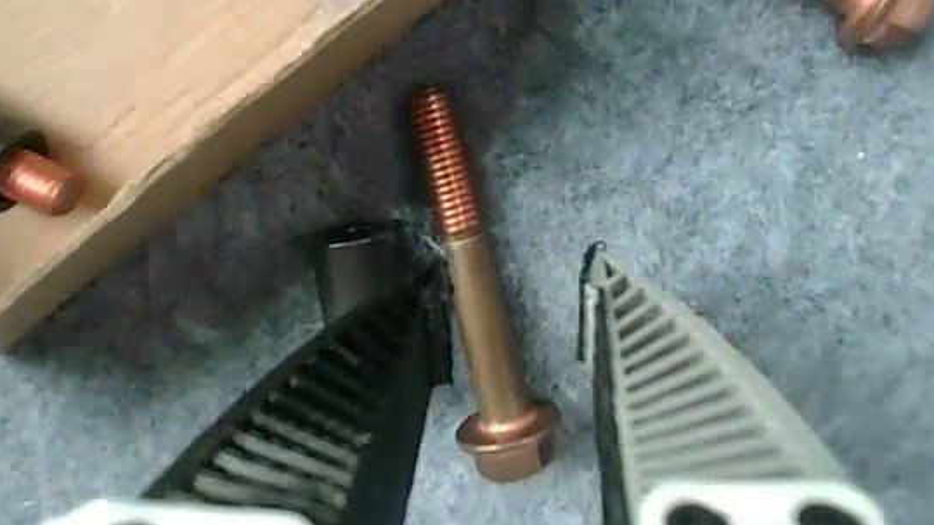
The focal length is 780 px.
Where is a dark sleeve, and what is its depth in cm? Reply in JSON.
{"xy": [357, 262], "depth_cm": 14.3}
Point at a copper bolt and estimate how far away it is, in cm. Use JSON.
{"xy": [460, 217], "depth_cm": 14.7}
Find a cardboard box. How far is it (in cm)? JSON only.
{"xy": [201, 11], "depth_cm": 15.1}
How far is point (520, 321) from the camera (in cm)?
15.7
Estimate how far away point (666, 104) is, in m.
0.148
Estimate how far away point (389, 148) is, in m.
0.155
